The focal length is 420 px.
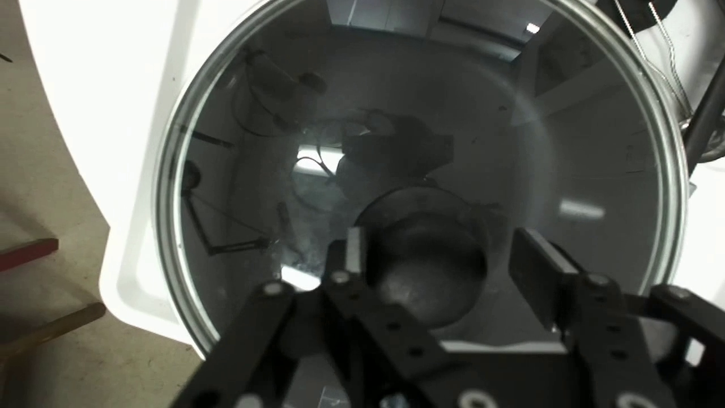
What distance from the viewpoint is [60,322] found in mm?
1057

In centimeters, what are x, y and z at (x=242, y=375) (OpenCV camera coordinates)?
(-2.5, 3.5, 8.7)

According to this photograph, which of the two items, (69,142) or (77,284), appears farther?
(77,284)

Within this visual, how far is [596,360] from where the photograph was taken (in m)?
0.084

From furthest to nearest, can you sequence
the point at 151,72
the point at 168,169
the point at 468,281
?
the point at 151,72
the point at 168,169
the point at 468,281

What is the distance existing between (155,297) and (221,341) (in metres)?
0.278

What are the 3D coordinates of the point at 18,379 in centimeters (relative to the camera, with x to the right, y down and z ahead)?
(-103.1, 52.1, 124.6)

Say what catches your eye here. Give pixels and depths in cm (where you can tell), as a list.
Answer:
- knob [427,272]: 15.5 cm
- lid [453,136]

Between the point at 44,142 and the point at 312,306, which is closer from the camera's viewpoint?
the point at 312,306

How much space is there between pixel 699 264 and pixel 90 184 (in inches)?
18.41

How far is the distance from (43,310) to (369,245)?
139.9 cm

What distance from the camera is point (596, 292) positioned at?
115 millimetres

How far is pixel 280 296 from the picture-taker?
0.113 metres

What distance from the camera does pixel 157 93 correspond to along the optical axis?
302mm

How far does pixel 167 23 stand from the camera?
291 mm

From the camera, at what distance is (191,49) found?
295 millimetres

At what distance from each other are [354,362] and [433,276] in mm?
57

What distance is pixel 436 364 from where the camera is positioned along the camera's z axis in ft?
0.274
